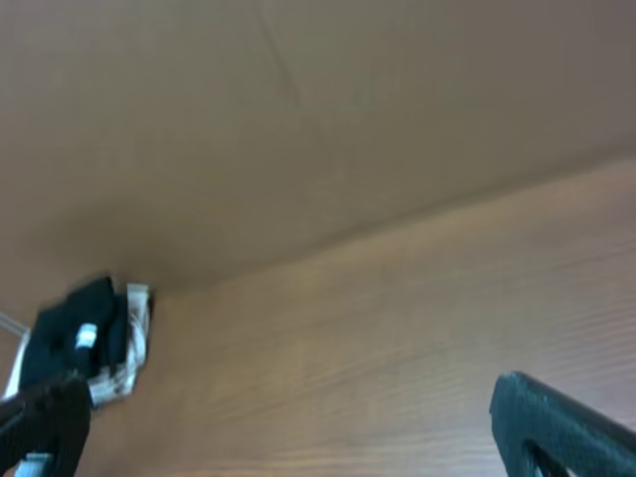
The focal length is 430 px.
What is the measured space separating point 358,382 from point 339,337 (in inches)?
3.23

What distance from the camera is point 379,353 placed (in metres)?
0.601

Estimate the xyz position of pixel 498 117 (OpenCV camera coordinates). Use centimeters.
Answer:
(26.4, -17.8, 64.5)

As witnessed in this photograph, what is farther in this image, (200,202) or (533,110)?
(200,202)

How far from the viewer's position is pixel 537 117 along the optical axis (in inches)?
25.46

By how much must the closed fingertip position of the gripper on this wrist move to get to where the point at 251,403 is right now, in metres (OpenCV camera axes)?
(-0.093, 0.208, 0.533)

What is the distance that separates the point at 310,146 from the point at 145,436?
20.78 inches

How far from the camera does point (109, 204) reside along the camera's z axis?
741 mm

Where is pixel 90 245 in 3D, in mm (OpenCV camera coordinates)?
(-443, 14, 808)

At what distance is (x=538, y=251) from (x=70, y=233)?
79.5 centimetres

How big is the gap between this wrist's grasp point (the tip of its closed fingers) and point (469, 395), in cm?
47.9

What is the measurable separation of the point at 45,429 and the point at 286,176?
65.0 centimetres

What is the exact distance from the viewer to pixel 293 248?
82.3cm

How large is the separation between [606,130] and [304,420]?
611 millimetres

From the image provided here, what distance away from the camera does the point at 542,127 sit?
2.162 feet

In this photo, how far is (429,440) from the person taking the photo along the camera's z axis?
0.493m

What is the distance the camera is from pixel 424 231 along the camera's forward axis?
0.732m

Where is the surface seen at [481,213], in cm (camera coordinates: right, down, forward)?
(26.1, -4.0, 70.6)

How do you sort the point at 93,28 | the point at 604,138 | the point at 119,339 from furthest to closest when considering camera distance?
1. the point at 119,339
2. the point at 604,138
3. the point at 93,28

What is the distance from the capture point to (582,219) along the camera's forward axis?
621mm

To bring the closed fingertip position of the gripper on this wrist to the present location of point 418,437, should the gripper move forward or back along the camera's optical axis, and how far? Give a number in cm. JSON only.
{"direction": "forward", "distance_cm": 40.6}

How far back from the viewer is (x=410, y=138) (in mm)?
666

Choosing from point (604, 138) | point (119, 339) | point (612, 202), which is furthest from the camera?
point (119, 339)

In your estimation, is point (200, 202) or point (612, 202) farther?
point (200, 202)

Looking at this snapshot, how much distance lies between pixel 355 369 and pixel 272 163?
1.112 feet

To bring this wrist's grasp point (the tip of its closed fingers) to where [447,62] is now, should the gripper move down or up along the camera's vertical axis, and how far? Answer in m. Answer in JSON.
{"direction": "up", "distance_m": 0.271}
